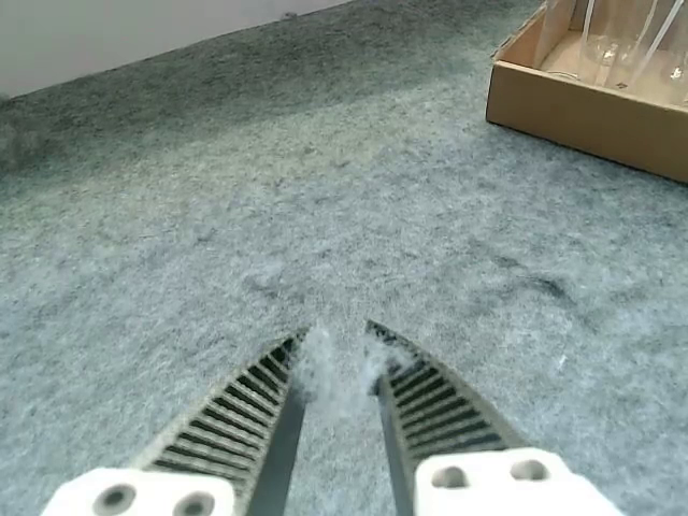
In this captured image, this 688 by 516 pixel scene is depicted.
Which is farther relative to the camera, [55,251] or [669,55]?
[669,55]

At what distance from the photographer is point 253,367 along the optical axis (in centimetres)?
11.1

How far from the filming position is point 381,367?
4.50 inches

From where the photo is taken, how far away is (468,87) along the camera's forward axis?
13.62 inches

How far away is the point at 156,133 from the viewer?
337 millimetres

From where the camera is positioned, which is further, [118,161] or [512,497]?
[118,161]

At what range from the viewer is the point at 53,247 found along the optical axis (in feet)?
0.895

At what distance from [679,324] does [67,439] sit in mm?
266

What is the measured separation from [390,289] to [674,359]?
0.124 m

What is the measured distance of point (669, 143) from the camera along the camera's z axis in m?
0.257

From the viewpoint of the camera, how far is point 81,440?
20.0cm

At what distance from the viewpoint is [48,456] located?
19.6 centimetres

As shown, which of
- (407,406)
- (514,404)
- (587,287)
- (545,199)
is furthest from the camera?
(545,199)

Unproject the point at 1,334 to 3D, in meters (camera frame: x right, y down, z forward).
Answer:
(-0.167, 0.037, 0.237)

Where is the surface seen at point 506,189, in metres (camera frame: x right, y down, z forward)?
(0.093, -0.039, 0.276)

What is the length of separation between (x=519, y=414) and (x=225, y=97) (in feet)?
0.959

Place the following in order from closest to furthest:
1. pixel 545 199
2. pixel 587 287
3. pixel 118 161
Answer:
pixel 587 287 < pixel 545 199 < pixel 118 161

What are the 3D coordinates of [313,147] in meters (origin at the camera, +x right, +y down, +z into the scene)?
(-0.020, -0.072, 0.315)

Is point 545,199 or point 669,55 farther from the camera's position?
point 669,55

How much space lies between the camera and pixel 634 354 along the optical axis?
0.207m

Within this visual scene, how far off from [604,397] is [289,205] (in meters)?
0.182

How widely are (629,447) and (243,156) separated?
25.7cm

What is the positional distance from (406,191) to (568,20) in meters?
0.214
